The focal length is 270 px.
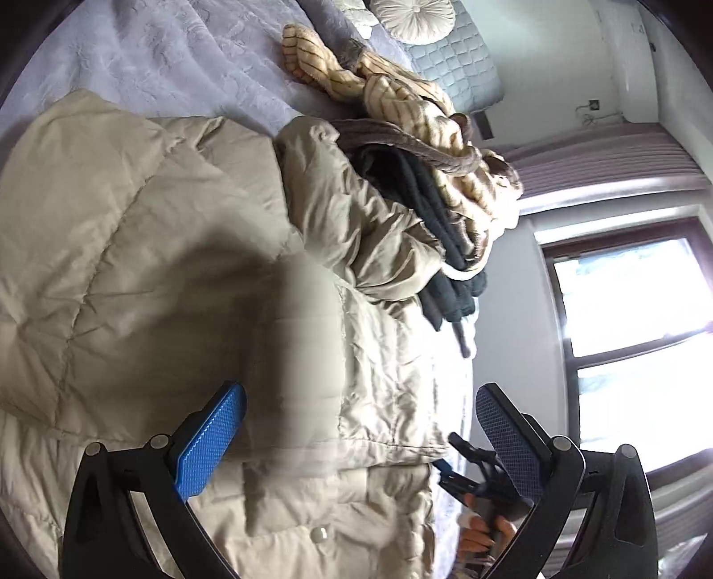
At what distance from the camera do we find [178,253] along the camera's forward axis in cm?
11.8

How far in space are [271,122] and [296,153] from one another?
0.112m

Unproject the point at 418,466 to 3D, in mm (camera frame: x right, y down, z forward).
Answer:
(78, 223, 319)

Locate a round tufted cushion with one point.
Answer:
(411, 16)

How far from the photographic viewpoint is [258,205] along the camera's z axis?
0.166 metres

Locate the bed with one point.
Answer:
(147, 58)

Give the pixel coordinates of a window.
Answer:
(632, 311)

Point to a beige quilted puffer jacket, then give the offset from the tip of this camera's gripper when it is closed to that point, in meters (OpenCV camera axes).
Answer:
[133, 232], offset (-0.110, -0.069, -0.035)

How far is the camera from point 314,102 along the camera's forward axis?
1.096ft

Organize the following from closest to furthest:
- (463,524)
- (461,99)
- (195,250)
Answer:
(195,250) → (463,524) → (461,99)

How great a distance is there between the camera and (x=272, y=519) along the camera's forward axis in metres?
0.140

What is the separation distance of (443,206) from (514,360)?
1.039m

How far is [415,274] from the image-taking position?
29.4cm

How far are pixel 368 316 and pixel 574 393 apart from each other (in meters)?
1.314

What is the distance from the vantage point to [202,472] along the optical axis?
0.064 m

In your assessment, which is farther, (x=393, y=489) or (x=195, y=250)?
(x=393, y=489)

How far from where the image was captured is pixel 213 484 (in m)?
0.118

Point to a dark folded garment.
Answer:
(427, 214)

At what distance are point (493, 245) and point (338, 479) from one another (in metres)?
1.515

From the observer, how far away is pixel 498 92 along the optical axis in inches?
42.50

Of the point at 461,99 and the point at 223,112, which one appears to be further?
the point at 461,99

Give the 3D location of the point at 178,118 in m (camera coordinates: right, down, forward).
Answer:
(-0.119, -0.121, 0.119)

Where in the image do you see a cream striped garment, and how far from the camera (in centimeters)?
[401,93], 32.1 centimeters
